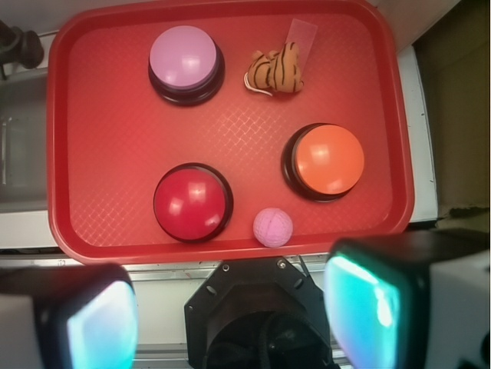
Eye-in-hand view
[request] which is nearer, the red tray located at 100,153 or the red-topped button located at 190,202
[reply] The red-topped button
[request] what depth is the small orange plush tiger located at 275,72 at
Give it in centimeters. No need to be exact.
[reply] 26 centimeters
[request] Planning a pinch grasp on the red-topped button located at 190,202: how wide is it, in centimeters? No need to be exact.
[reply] 8 centimeters
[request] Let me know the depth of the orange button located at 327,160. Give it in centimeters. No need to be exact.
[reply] 26 centimeters
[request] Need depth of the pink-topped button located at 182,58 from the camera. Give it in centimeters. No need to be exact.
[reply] 26 centimeters
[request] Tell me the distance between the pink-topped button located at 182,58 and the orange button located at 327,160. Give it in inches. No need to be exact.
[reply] 7 inches
